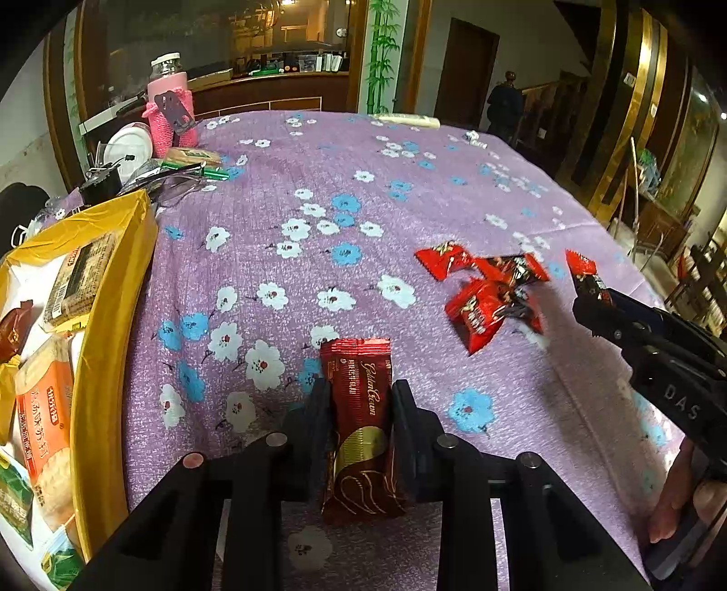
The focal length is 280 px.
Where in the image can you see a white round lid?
(127,148)

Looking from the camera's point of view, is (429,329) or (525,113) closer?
(429,329)

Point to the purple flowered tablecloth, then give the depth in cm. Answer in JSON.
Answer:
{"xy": [282, 191], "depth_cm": 24.2}

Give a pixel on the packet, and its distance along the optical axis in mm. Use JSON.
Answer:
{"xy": [584, 271], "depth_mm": 141}

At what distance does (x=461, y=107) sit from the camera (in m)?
3.361

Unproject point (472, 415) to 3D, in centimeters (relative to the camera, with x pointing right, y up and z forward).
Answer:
(5.8, -5.2, 12.7)

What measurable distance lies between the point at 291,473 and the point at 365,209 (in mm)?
217

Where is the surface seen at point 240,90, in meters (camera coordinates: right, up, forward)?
(-0.439, 0.822, 0.713)

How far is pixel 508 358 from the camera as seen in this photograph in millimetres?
151

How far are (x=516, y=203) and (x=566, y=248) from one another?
8.7 centimetres

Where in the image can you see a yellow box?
(114, 318)

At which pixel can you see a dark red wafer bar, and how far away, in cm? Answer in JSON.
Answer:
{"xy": [359, 364], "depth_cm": 11.6}

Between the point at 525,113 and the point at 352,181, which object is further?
the point at 525,113

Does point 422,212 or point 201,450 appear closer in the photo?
point 201,450

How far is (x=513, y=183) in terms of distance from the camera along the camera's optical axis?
13.12 inches

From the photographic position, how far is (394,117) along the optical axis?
0.453 m

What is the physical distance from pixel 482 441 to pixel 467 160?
39.9 centimetres

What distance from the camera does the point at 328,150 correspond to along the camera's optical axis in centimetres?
32.1

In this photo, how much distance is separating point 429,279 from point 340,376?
10.2 cm

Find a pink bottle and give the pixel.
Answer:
(168, 82)

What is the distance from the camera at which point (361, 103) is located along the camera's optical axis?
1000 mm

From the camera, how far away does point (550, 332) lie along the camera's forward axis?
0.547 ft

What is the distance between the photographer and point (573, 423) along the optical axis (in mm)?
123
